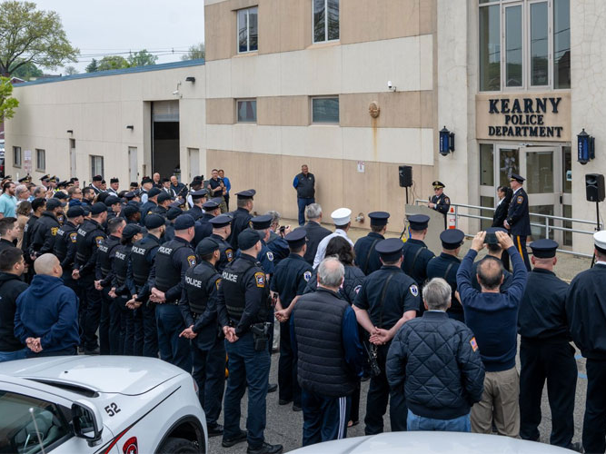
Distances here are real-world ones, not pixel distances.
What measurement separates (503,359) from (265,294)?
7.54 feet

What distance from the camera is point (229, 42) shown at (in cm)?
2693

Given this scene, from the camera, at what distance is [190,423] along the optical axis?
603 centimetres

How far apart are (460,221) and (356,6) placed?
6750mm

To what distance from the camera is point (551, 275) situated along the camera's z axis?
680 centimetres

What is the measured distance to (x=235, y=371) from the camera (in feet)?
24.8

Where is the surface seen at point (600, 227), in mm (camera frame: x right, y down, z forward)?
(5946, 9, 15861)

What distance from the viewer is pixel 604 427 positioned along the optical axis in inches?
258

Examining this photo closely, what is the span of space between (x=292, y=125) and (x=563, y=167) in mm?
9447

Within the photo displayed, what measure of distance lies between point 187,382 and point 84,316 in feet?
18.1

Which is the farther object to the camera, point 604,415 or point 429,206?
point 429,206

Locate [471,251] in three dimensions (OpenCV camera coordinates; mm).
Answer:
(1484, 212, 6957)

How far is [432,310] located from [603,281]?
164 cm

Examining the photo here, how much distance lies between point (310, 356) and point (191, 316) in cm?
208

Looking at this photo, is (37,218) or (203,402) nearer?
(203,402)

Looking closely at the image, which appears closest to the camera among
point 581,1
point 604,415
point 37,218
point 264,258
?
point 604,415

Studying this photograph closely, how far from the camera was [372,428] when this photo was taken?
713 cm

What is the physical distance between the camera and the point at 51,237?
12.1 metres

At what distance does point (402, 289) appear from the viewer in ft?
22.5

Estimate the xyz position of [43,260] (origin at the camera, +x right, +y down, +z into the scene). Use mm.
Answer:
(-2417, 308, 7356)

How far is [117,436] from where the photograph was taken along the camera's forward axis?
16.5 ft

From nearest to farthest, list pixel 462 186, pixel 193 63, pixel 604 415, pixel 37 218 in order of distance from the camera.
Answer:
pixel 604 415 → pixel 37 218 → pixel 462 186 → pixel 193 63

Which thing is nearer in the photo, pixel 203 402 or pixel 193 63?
pixel 203 402
